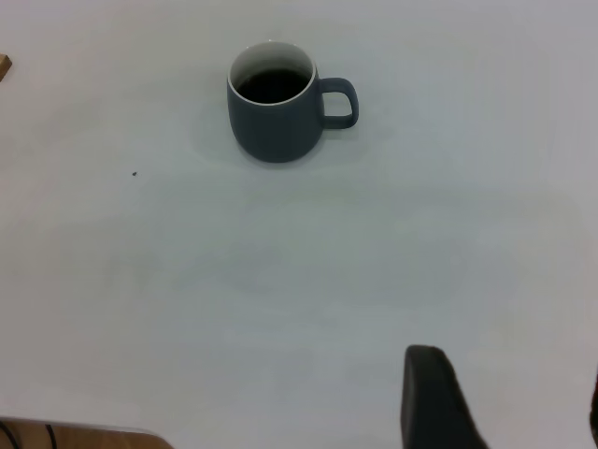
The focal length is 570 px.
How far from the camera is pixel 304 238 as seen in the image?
525mm

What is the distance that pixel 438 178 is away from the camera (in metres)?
0.551

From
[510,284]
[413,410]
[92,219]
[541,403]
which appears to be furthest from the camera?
[92,219]

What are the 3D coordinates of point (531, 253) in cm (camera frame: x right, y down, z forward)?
(21.1, 2.1, 50.9)

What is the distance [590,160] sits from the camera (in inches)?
21.80

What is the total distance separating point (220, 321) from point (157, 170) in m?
0.174

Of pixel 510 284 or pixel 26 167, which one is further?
pixel 26 167

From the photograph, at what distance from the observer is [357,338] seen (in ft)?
1.567

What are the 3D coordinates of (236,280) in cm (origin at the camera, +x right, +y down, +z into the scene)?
(-5.1, 4.5, 50.8)

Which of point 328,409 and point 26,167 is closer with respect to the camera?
point 328,409

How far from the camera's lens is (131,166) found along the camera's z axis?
0.571m

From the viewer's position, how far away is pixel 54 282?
514 millimetres

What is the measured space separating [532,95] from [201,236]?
36.9 cm

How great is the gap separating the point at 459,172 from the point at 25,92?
467 millimetres

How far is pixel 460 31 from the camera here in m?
0.643

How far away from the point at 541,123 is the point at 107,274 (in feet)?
1.467

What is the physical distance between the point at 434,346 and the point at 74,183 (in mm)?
373

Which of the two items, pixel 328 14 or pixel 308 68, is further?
pixel 328 14

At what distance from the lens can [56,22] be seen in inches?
26.60

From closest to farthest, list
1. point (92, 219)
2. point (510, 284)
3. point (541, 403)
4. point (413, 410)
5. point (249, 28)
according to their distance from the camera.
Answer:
point (413, 410), point (541, 403), point (510, 284), point (92, 219), point (249, 28)

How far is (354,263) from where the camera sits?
1.677ft

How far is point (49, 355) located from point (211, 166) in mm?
226

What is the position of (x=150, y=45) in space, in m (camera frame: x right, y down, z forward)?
(-0.163, -0.210, 0.652)
